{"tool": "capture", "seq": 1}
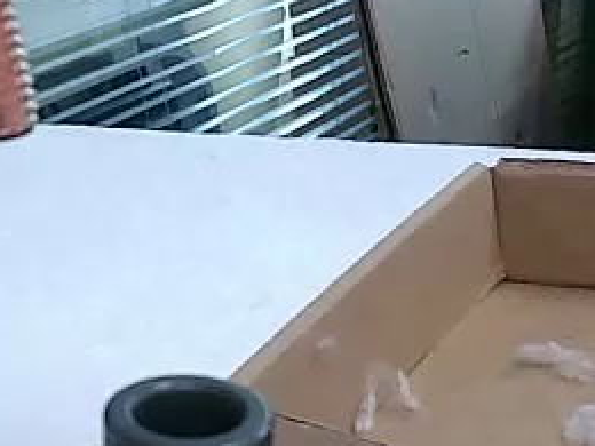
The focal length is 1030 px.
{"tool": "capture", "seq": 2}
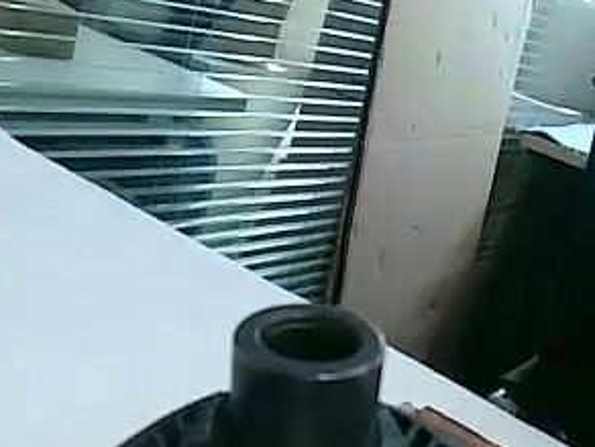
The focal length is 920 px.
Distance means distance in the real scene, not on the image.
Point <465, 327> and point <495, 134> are 37cm apart.
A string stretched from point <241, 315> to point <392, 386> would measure 10cm.
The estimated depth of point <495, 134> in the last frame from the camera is 155cm.
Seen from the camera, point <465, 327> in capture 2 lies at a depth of 169cm.
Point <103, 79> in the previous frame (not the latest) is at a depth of 112cm.
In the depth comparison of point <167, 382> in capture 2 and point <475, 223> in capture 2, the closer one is point <167, 382> in capture 2.
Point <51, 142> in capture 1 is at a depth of 63cm.
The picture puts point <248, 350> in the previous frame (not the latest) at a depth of 34cm.
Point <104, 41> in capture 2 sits 119cm from the camera.
